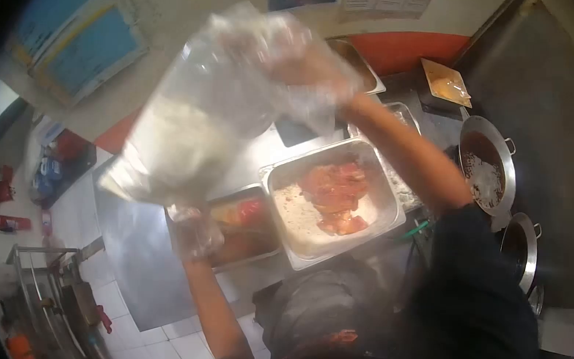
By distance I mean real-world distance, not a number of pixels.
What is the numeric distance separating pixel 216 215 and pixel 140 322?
1.447 feet

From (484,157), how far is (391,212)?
0.685m

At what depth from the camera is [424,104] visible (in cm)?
103.2

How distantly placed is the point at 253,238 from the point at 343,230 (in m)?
0.254

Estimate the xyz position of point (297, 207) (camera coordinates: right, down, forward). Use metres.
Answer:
(0.031, 0.084, 0.672)

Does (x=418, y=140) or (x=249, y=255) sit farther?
(x=249, y=255)

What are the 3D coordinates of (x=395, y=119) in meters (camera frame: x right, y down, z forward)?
(0.112, -0.065, 0.211)

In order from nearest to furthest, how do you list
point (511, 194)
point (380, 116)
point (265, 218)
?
point (380, 116)
point (265, 218)
point (511, 194)

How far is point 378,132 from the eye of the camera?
221mm

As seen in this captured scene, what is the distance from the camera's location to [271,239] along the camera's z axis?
60.7 centimetres

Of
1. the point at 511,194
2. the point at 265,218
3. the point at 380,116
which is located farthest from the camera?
the point at 511,194

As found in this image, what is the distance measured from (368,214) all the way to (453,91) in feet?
3.362

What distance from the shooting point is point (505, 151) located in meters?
0.749

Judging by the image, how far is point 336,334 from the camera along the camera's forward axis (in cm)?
21.9

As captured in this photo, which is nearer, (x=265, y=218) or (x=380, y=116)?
(x=380, y=116)

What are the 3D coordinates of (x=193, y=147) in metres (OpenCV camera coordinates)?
(-0.097, -0.034, 0.216)

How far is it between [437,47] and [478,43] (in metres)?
0.376

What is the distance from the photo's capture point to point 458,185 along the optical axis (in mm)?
229

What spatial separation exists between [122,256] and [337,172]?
0.762 meters

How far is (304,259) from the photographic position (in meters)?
0.509

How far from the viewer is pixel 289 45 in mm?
166

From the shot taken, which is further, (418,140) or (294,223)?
(294,223)

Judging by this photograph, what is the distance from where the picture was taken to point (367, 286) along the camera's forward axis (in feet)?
1.423
